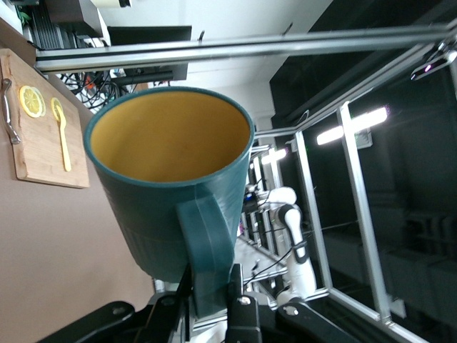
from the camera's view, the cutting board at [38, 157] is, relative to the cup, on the left.
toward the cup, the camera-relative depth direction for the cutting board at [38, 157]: closer
